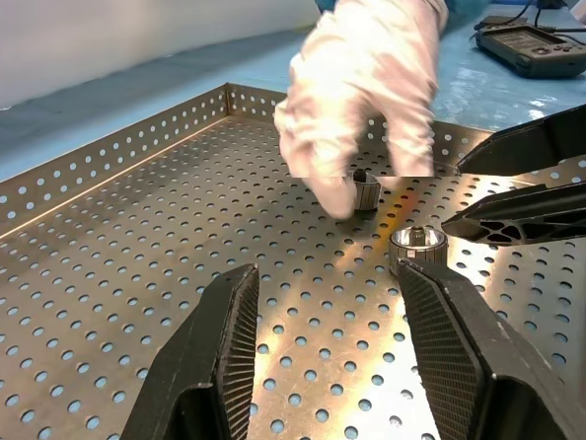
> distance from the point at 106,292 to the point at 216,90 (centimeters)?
About 29.9cm
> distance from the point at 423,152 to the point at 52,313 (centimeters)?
About 26.6cm
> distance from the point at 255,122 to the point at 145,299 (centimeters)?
About 29.3cm
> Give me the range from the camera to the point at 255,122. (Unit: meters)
About 0.481m
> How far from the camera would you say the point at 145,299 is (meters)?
About 0.249m
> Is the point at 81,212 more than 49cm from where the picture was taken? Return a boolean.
False
